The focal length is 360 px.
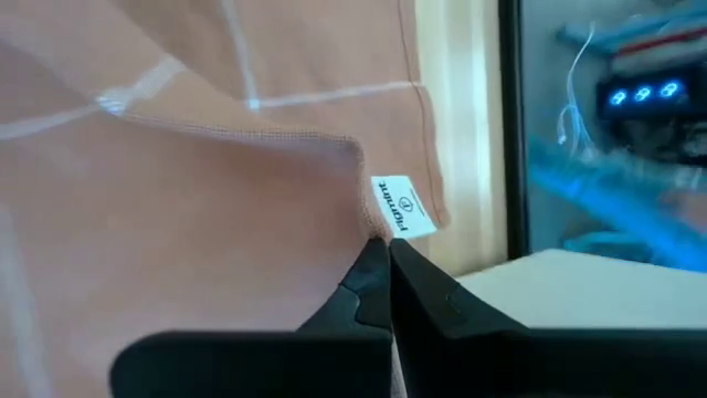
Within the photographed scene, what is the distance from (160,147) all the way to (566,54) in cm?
237.0

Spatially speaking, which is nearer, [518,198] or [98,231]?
[98,231]

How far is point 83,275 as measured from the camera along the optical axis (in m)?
0.187

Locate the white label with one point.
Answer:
(400, 208)

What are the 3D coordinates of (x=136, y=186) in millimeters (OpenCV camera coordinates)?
(-123, -8, 201)

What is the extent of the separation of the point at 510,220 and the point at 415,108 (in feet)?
0.674

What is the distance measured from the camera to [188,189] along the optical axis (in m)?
0.216

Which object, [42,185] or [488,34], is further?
[488,34]

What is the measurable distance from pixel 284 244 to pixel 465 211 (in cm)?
21.5

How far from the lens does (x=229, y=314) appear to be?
23.2 cm

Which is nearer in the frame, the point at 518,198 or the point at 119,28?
the point at 119,28

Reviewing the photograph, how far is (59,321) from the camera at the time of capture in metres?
0.182

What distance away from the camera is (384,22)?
1.007ft

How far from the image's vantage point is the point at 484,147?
40.2cm

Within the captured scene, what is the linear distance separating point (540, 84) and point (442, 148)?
182.2cm

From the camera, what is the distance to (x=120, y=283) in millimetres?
197

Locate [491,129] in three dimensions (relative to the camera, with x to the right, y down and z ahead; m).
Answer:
(0.156, -0.081, 0.409)

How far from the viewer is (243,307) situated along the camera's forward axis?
23.7 cm
